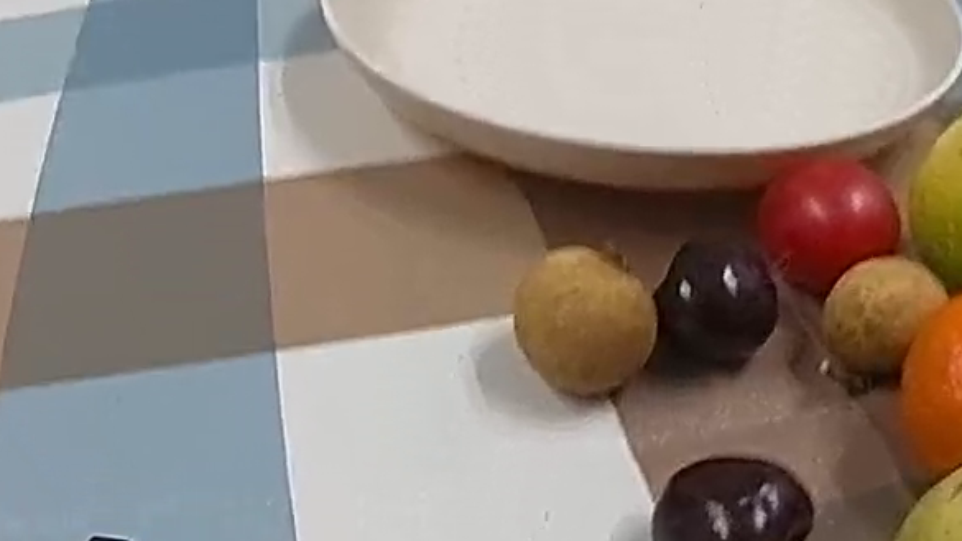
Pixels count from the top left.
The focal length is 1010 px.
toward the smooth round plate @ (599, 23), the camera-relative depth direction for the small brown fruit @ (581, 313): farther
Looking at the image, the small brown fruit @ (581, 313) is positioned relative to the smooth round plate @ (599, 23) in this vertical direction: down.
